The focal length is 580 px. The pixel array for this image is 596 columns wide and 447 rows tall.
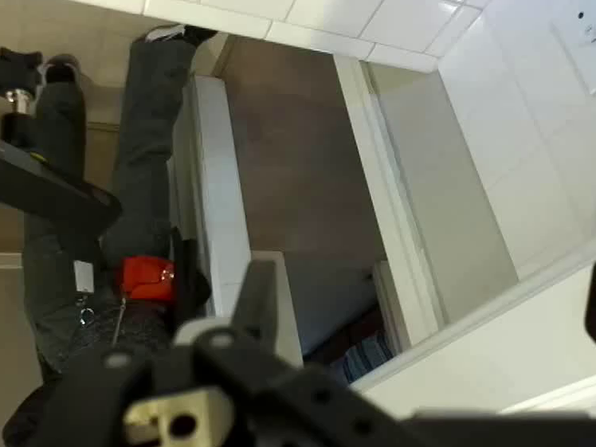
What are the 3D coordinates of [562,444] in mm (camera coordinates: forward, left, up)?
(88, -41, -34)

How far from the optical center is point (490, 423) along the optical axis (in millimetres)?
94

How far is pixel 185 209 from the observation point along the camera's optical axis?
7.035 feet

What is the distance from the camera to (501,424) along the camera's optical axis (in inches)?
3.69

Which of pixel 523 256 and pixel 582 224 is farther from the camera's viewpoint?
pixel 523 256

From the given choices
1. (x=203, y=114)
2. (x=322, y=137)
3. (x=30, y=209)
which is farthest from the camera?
(x=322, y=137)

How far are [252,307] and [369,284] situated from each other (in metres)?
4.499

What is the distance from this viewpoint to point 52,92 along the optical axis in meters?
2.026

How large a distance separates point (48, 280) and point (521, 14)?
147.5 centimetres

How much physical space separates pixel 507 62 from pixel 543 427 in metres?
0.747

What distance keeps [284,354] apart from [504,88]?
272.2cm

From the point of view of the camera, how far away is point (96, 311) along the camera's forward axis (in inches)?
66.17

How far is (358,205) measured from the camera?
337.0 cm

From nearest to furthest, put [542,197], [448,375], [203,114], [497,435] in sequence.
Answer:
[497,435] → [448,375] → [542,197] → [203,114]

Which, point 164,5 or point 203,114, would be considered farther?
point 203,114

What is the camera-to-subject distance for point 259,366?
4.21 inches

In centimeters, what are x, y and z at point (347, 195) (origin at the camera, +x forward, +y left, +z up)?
(324.2, -27.9, 15.6)

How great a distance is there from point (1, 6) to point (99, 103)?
0.517m

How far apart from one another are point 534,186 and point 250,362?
67.6cm

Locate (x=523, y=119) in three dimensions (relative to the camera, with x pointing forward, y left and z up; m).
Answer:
(0.730, -0.287, 0.133)

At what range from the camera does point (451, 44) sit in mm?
858

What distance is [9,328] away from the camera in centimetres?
290.1

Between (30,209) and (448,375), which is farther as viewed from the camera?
(30,209)
